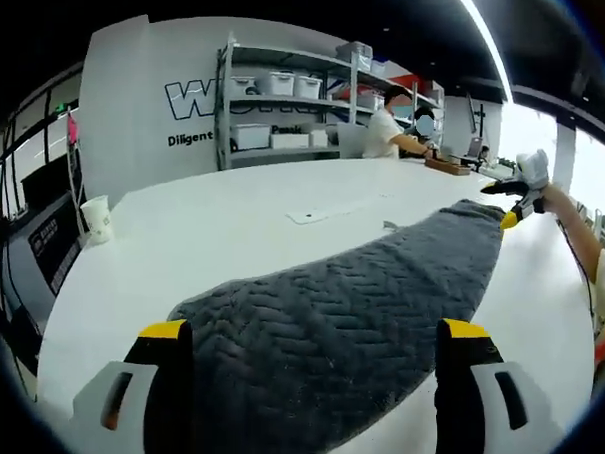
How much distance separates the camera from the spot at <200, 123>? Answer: About 2.00 m
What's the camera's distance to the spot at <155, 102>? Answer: About 1.59 m
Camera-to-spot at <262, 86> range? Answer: About 1.75 m
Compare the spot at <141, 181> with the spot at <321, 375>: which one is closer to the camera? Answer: The spot at <321, 375>
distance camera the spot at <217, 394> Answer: About 0.10 m
